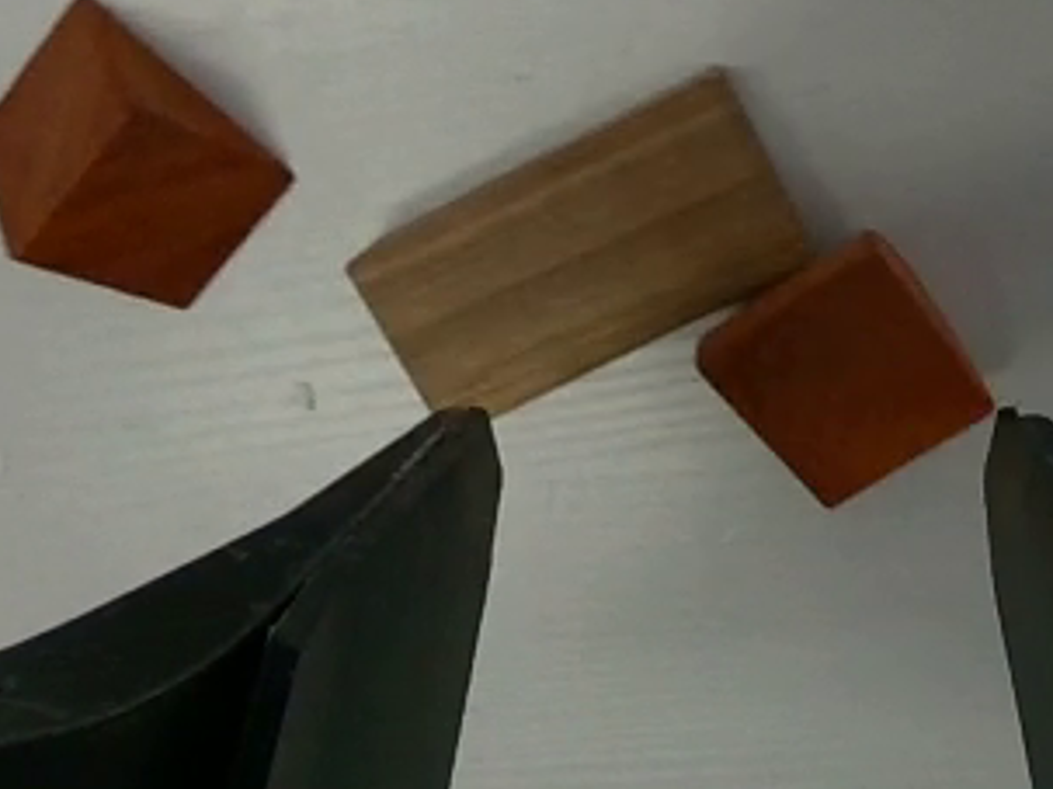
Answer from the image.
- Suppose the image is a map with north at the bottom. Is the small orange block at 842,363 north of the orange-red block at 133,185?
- Yes.
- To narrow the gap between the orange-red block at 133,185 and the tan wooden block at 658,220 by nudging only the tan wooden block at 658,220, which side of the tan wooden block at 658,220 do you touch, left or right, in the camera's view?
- Right.
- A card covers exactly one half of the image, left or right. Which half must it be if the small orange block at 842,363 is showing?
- Left.
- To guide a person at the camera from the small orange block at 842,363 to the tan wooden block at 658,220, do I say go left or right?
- Left.
